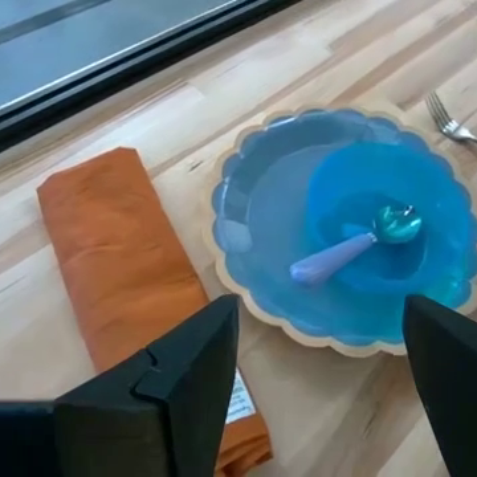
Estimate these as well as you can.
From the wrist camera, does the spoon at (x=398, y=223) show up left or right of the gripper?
right
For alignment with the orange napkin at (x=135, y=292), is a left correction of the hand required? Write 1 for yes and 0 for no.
1
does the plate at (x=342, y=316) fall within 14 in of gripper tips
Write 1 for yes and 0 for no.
1
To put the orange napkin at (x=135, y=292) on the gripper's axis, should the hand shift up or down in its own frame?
down
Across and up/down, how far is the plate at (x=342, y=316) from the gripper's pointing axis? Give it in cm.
2.6 cm right / 9.8 cm down
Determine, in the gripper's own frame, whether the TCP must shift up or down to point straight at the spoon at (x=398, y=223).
down
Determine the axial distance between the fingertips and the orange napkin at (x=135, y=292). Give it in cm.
15.3 cm
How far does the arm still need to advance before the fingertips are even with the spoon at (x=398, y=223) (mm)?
227 mm
